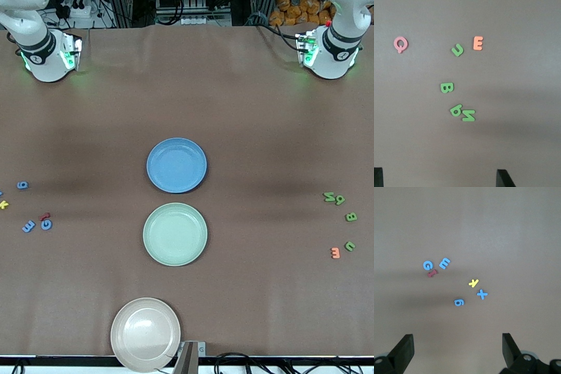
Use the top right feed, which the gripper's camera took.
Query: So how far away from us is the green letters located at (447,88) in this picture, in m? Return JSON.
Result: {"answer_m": 0.492}
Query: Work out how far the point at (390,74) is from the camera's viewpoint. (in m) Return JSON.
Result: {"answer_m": 0.483}
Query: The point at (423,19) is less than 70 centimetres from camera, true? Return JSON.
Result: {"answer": true}
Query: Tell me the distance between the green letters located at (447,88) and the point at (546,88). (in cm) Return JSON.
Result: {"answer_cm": 25.7}
